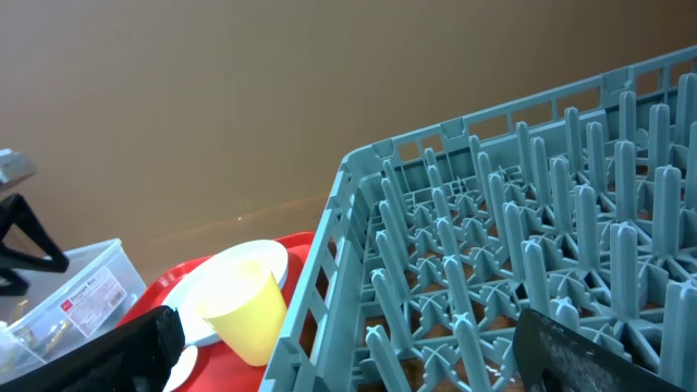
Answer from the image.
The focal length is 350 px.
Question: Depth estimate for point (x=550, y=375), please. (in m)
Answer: About 0.078 m from the camera.

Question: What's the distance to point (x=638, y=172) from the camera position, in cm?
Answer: It's roughly 37.9 cm from the lens.

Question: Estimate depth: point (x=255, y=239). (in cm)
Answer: It's about 60.3 cm away.

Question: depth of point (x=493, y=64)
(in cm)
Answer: It's roughly 54.3 cm from the lens.

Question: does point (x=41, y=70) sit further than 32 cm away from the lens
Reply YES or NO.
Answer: YES

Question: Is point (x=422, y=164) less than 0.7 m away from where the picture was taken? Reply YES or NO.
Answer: YES

